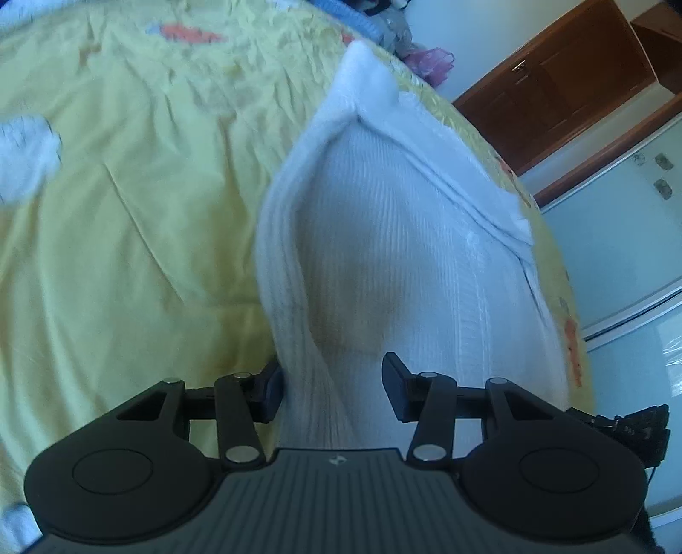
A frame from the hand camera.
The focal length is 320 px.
Out of the spot at <94, 200> and the white ribbed knit sweater near <383, 255>, which is closer in? It may not be in the frame, in which case answer N/A.
spot at <94, 200>
Quick one: depth of the spot at <381, 440>? Use centimetres.
17.0
Check whether the camera can see a wooden door. Answer yes or no.
yes
camera to the yellow bedspread near <127, 255> distance pls
Use centimetres. It may not be in the frame, in which case answer N/A.
13.3
The spot at <553, 266> from the spot at <412, 68>, distance? Use centimetres.
166.4
